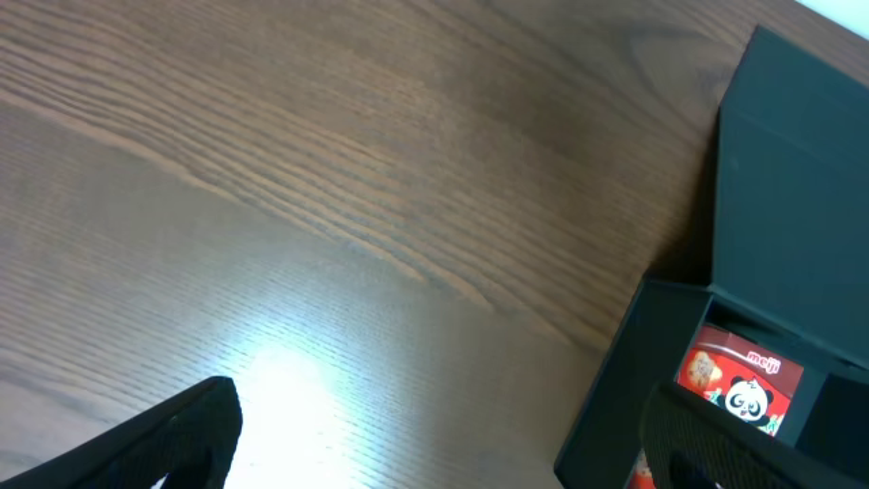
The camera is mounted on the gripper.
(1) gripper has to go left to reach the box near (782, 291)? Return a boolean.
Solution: False
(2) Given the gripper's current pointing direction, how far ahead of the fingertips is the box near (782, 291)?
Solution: Roughly 0.196 m.
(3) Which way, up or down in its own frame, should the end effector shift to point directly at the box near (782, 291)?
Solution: Down.
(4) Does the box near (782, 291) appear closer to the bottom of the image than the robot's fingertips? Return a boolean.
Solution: False.
